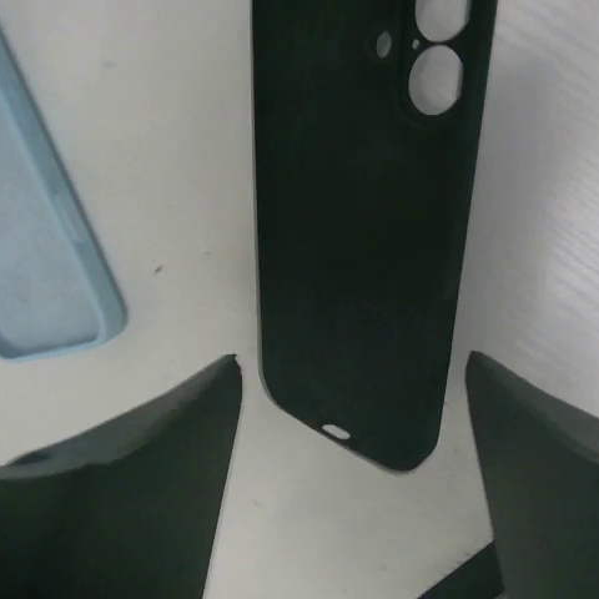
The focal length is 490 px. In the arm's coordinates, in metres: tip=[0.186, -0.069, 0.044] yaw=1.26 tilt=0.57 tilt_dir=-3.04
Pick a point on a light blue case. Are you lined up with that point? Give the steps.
Light blue case: at (36, 287)
Spot straight below the gripper: (374, 326)
Gap right in the picture ≈ -0.150 m
Gap up in the picture ≈ 0.003 m
Picture right, in the arm's axes = (cos(yaw), sin(yaw)) = (cos(1.26), sin(1.26)) = (0.306, 0.952)
Picture up, in the arm's axes = (-sin(yaw), cos(yaw)) = (-0.952, 0.306)
Move = gap right × picture right + gap up × picture up = -0.150 × (0.306, 0.952) + 0.003 × (-0.952, 0.306) = (-0.049, -0.142) m
Target = tip + move = (0.186, -0.069) + (-0.049, -0.142) = (0.137, -0.211) m
Length of the move = √((-0.049)² + (-0.142)²) = 0.150 m
Lined up (within 0.02 m)? 0.150 ≥ 0.02, so no
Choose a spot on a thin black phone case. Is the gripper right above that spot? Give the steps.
Thin black phone case: at (366, 177)
Spot straight below the gripper: (374, 326)
Gap right in the picture ≈ -0.003 m
Gap up in the picture ≈ 0.052 m
Picture right, in the arm's axes = (cos(yaw), sin(yaw)) = (cos(1.26), sin(1.26)) = (0.306, 0.952)
Picture up, in the arm's axes = (-sin(yaw), cos(yaw)) = (-0.952, 0.306)
Move = gap right × picture right + gap up × picture up = -0.003 × (0.306, 0.952) + 0.052 × (-0.952, 0.306) = (-0.050, 0.013) m
Target = tip + move = (0.186, -0.069) + (-0.050, 0.013) = (0.136, -0.056) m
Length of the move = √((-0.050)² + 0.013²) = 0.052 m
Lined up (within 0.02 m)? 0.052 ≥ 0.02, so no
